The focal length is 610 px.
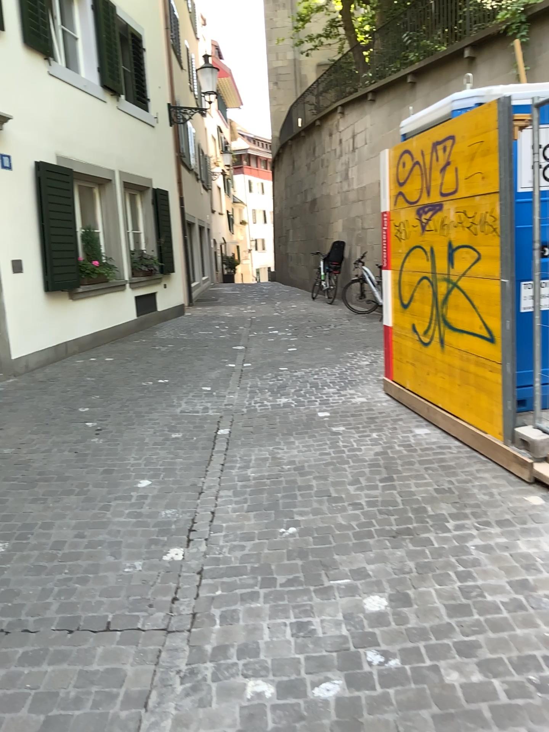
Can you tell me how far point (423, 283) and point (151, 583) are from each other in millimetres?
3008

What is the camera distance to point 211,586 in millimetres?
2701

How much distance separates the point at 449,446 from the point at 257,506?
1.48 m

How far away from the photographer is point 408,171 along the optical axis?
4566 millimetres

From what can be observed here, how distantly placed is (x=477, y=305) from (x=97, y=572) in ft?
8.85

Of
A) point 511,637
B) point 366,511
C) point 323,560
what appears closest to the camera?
point 511,637

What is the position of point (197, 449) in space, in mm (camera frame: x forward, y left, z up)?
(4523, 582, -632)

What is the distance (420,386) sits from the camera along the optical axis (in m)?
4.84

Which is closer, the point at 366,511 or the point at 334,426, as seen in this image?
the point at 366,511

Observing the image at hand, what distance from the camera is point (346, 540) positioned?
301 centimetres

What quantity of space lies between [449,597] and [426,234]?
2.82 m

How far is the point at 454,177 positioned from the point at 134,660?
3283 millimetres

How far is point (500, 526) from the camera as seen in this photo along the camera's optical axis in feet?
9.89

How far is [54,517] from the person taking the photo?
3.38 m

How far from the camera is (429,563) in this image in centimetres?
274

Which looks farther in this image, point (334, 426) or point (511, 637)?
point (334, 426)

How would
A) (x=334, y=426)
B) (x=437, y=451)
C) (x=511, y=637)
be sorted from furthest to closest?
(x=334, y=426)
(x=437, y=451)
(x=511, y=637)

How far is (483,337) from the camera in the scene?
386 centimetres

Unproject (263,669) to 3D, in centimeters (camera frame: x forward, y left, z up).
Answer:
(216, 4, -108)

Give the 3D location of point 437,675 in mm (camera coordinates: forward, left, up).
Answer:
(2068, -550, -1056)

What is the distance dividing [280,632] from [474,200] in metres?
2.69

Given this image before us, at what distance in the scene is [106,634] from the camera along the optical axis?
240 cm

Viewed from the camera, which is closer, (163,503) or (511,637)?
(511,637)
